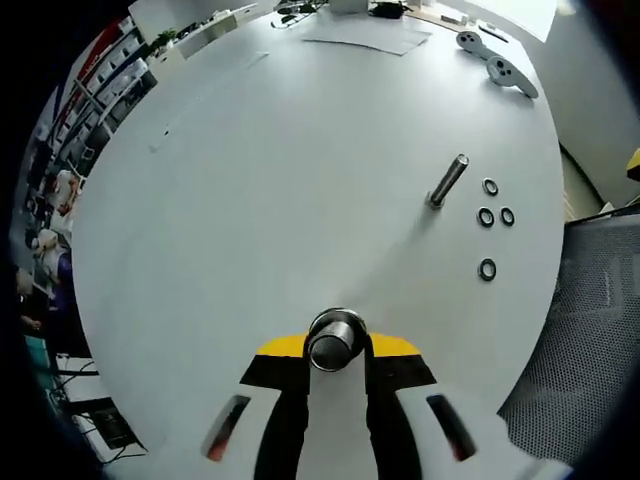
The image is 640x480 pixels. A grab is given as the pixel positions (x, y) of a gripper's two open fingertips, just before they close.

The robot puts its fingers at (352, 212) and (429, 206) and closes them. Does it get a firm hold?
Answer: No

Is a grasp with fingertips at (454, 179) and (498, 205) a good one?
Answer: No

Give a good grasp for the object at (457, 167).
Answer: [[433, 179], [459, 186]]

